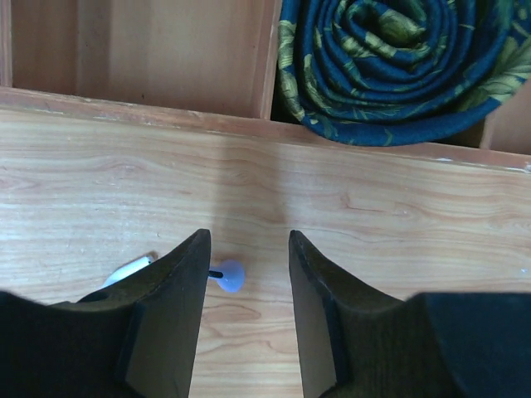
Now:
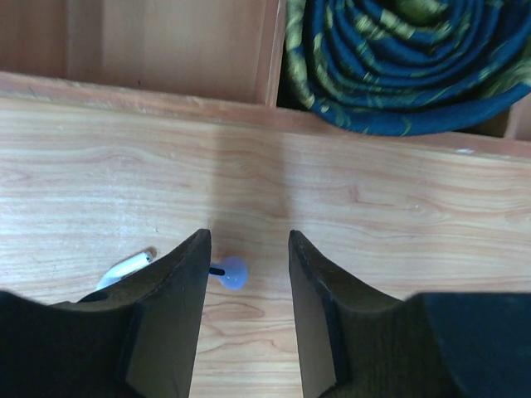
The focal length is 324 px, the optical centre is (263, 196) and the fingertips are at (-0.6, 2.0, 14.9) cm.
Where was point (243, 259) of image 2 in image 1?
[241, 262]
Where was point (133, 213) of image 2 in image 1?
[135, 219]
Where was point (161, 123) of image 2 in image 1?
[163, 133]
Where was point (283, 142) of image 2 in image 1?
[278, 151]
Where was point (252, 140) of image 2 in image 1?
[249, 150]
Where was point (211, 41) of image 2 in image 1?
[209, 58]
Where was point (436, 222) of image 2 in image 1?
[423, 227]
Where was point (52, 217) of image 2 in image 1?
[59, 223]
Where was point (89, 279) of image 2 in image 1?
[93, 282]
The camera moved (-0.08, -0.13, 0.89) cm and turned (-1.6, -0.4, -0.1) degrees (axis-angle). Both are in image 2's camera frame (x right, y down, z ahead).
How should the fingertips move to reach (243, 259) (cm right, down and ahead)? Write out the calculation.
Match in image 1: (241, 262)
Lens distortion: small
Corrected for the turn = (241, 262) rotated by (1.6, 0.4, 0.1) degrees = (243, 253)
Shift in y = 253 − 259 = -6 px, too small to triangulate
Depth ≈ 16.2 cm
Right of the camera = (x − centre x) × depth ÷ focal length = (243 − 263) × 16.2 ÷ 324 = -1.0 cm
Down from the camera = (y − centre y) × depth ÷ focal length = (259 − 196) × 16.2 ÷ 324 = 3.1 cm
Offset = (right, down, depth) − fingertips = (-1.0, 3.1, 16.2) − (-0.6, 2.0, 14.9) = (-0.4, 1.1, 1.3) cm
Between the fingers? maybe
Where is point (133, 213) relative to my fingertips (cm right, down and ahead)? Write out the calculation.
Match in image 1: (135, 219)
Lens distortion: small
Corrected for the turn = (135, 219) rotated by (1.6, 0.4, 0.1) degrees = (138, 210)
Shift in x = 138 − 133 = 5 px, too small to triangulate
Depth ≈ 15.2 cm
Right of the camera = (x − centre x) × depth ÷ focal length = (133 − 263) × 15.2 ÷ 324 = -6.1 cm
Down from the camera = (y − centre y) × depth ÷ focal length = (213 − 196) × 15.2 ÷ 324 = 0.8 cm
Offset = (right, down, depth) − fingertips = (-6.1, 0.8, 15.2) − (-0.6, 2.0, 14.9) = (-5.5, -1.2, 0.3) cm
Between the fingers? no
